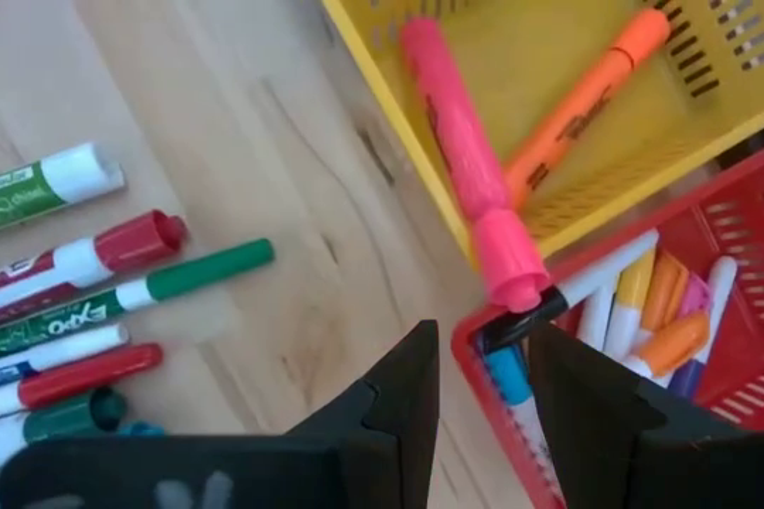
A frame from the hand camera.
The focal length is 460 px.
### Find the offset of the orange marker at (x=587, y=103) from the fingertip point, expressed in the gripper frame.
right: 5.0 centimetres / up: 4.8 centimetres / forward: 10.5 centimetres

